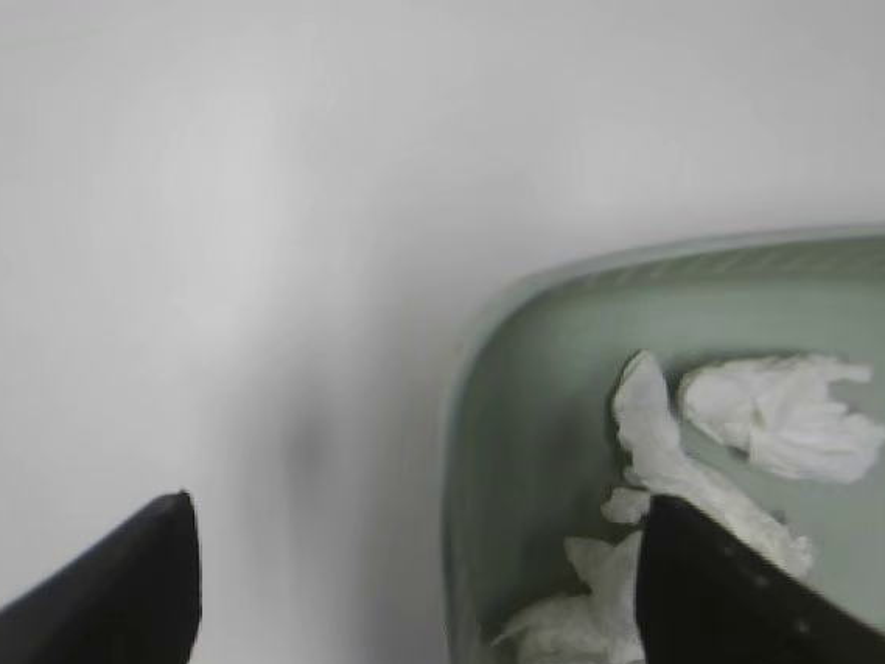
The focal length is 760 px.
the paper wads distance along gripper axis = 4.3 inches
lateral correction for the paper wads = Right 4.3 inches
